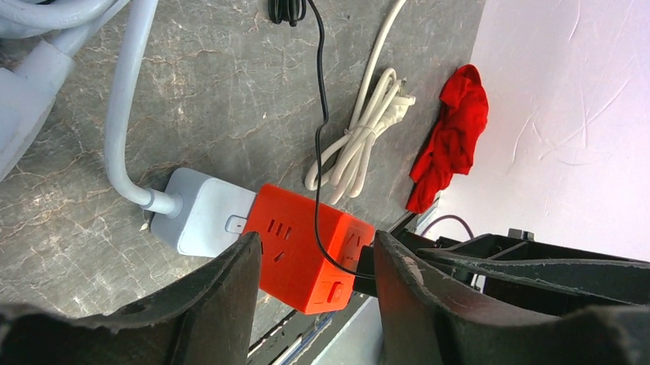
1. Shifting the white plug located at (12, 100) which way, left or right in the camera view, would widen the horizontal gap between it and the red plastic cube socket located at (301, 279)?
left
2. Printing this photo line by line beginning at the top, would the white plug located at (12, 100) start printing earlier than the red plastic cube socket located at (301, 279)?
yes
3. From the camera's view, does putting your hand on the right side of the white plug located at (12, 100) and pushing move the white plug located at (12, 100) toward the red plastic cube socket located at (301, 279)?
no
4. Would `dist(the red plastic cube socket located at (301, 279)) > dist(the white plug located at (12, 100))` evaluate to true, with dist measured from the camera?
yes
